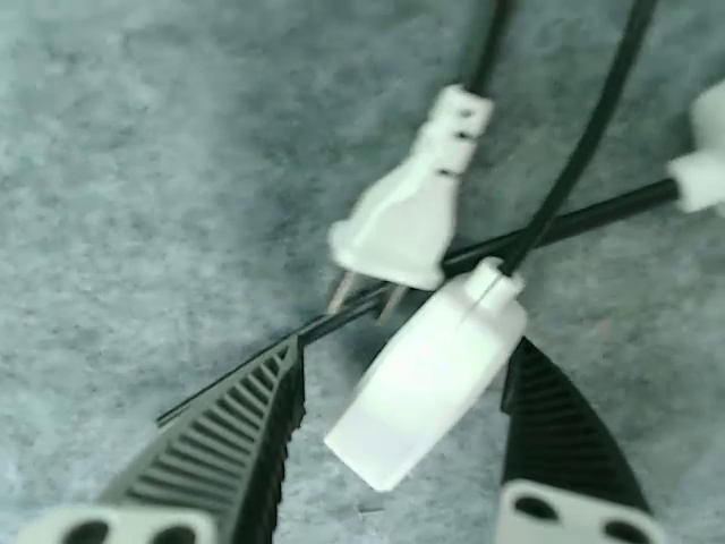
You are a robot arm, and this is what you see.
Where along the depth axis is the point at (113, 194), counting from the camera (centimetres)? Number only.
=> 10.5
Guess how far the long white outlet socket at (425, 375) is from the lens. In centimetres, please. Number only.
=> 11.5
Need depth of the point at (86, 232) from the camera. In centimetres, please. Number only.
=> 11.0
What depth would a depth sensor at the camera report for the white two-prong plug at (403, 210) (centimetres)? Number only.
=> 10.7
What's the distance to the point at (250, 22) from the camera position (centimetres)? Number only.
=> 9.1
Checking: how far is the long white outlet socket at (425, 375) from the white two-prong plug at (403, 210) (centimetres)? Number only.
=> 3.7
